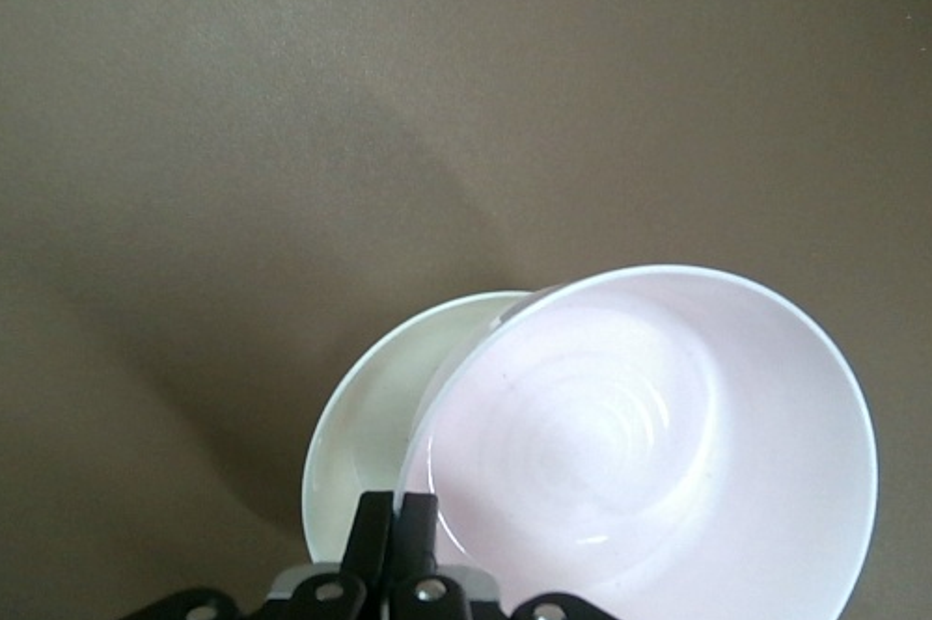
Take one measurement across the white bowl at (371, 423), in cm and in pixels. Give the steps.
True size ≈ 9.1 cm
Edge pixels: (304, 527), (461, 298)
Size in pixels = √((461 − 304)² + (527 − 298)²) = 278 px
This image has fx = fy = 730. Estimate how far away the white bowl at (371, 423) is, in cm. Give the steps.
Distance = focal length × true size ÷ size in pixels = 730 × 9.1 ÷ 278 = 23.9 cm
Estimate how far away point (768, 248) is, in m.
0.275
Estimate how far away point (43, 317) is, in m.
0.229
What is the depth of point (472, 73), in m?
0.249
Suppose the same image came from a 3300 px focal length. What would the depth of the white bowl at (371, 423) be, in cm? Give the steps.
Distance = focal length × true size ÷ size in pixels = 3300 × 9.1 ÷ 278 = 108.0 cm
